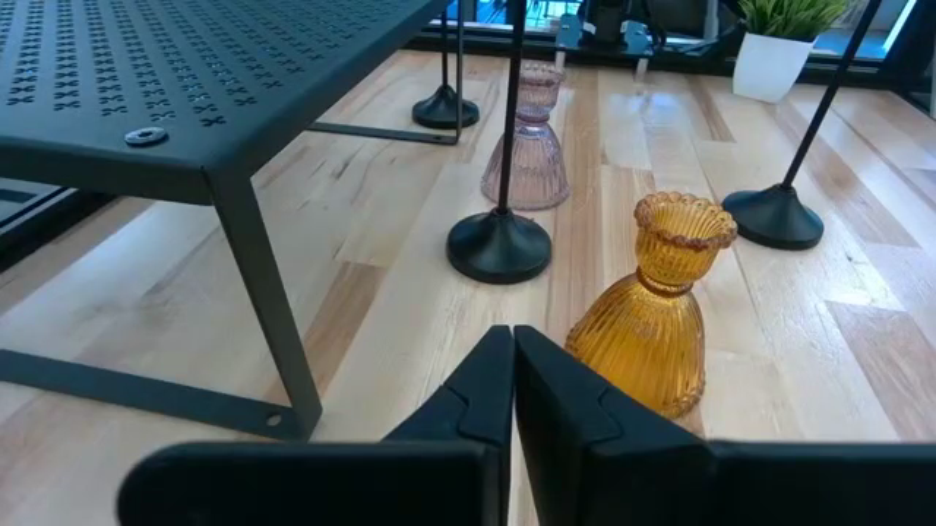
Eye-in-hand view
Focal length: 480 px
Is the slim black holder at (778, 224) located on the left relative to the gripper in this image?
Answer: no
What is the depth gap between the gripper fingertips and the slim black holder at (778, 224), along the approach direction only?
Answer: 234 mm.
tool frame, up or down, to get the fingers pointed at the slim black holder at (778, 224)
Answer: Down.
